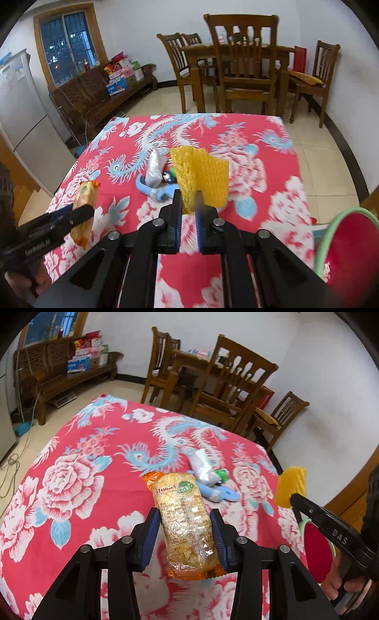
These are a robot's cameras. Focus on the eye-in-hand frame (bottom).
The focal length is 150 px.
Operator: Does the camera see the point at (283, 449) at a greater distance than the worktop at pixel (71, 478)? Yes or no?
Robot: yes
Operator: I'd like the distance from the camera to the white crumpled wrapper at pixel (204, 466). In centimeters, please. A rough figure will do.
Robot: Maybe 24 cm.
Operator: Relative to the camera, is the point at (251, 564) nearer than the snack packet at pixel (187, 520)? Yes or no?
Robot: yes
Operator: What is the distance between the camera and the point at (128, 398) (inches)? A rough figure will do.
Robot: It's roughly 63 in from the lens.
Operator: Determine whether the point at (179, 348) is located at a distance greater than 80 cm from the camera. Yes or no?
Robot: yes
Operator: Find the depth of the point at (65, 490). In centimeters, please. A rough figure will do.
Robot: I'd say 15 cm.
